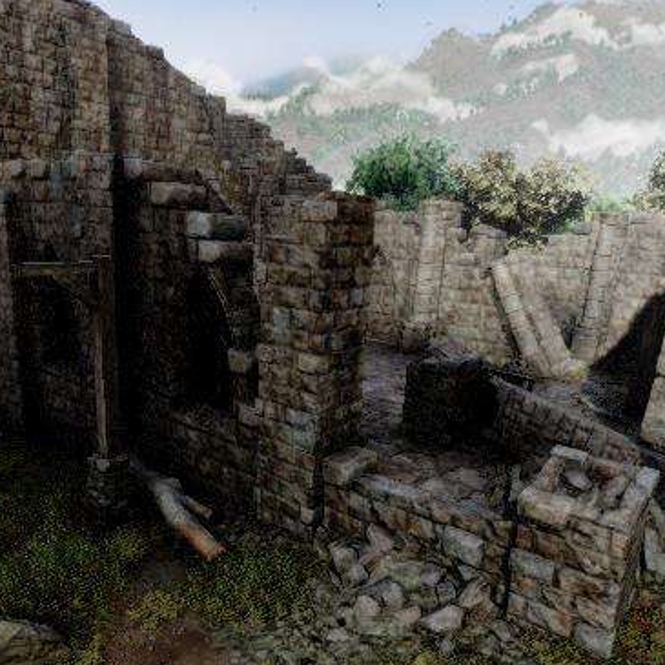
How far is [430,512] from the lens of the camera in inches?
337

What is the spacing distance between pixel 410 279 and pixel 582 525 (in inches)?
704

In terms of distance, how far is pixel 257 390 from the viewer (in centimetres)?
1084

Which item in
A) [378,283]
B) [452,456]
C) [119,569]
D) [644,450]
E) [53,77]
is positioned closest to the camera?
[119,569]

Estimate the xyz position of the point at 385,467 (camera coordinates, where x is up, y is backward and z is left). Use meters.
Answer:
(-2.94, -12.35, -1.15)

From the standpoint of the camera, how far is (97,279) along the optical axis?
384 inches

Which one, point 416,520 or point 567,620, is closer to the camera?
point 567,620

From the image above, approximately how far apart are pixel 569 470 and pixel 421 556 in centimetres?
248

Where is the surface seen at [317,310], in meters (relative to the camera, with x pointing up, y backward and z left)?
(0.30, -9.05, 0.22)

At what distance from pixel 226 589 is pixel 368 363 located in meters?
14.6

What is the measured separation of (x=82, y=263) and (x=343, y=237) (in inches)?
167

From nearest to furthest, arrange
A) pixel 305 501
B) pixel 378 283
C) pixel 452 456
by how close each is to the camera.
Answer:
1. pixel 305 501
2. pixel 452 456
3. pixel 378 283

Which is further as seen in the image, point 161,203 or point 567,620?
point 161,203

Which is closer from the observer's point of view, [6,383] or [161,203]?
[161,203]

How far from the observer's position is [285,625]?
7.50 metres

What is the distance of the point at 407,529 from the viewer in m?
8.85

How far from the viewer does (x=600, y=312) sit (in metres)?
24.6

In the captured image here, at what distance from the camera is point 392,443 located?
1375 cm

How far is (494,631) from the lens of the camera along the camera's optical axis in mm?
7397

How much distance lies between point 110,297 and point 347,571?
593 cm

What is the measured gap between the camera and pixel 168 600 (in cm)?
786

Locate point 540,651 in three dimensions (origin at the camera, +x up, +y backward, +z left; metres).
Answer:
(-4.00, -7.00, -2.60)

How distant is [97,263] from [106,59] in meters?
15.3
